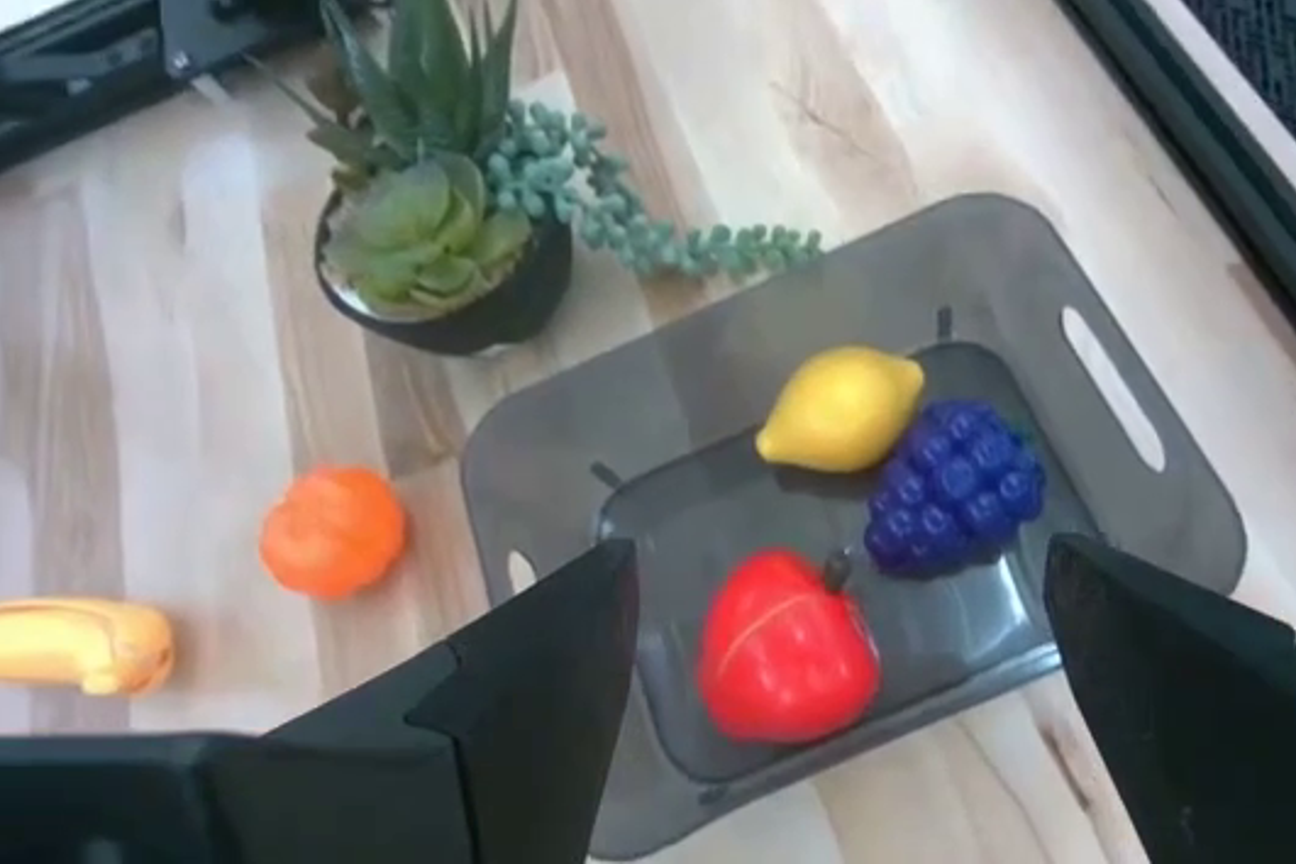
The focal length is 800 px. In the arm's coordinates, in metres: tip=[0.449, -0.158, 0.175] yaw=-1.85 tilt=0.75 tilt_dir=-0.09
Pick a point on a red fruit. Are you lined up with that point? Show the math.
Red fruit: at (792, 667)
Where the gripper would land, going straight down: (882, 660)
Gap right in the picture ≈ -0.025 m
Gap up in the picture ≈ -0.003 m
Picture right, in the arm's axes = (cos(yaw), sin(yaw)) = (cos(-1.85), sin(-1.85)) = (-0.276, -0.961)
Picture up, in the arm's axes = (-sin(yaw), cos(yaw)) = (0.961, -0.276)
Move = gap right × picture right + gap up × picture up = -0.025 × (-0.276, -0.961) + (-0.003) × (0.961, -0.276) = (0.004, 0.025) m
New position = tip + move = (0.449, -0.158) + (0.004, 0.025) = (0.453, -0.133) m
Distance to move = √(0.004² + 0.025²) = 0.025 m
Lined up (within 0.02 m)? 0.025 ≥ 0.02, so no
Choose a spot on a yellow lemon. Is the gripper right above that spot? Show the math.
Yellow lemon: at (840, 416)
Where the gripper would land, going straight down: (882, 660)
Gap right in the picture ≈ -0.011 m
Gap up in the picture ≈ 0.080 m
Picture right, in the arm's axes = (cos(yaw), sin(yaw)) = (cos(-1.85), sin(-1.85)) = (-0.276, -0.961)
Picture up, in the arm's axes = (-sin(yaw), cos(yaw)) = (0.961, -0.276)
Move = gap right × picture right + gap up × picture up = -0.011 × (-0.276, -0.961) + 0.080 × (0.961, -0.276) = (0.080, -0.012) m
New position = tip + move = (0.449, -0.158) + (0.080, -0.012) = (0.529, -0.170) m
Distance to move = √(0.080² + (-0.012)²) = 0.081 m
Lined up (within 0.02 m)? 0.081 ≥ 0.02, so no
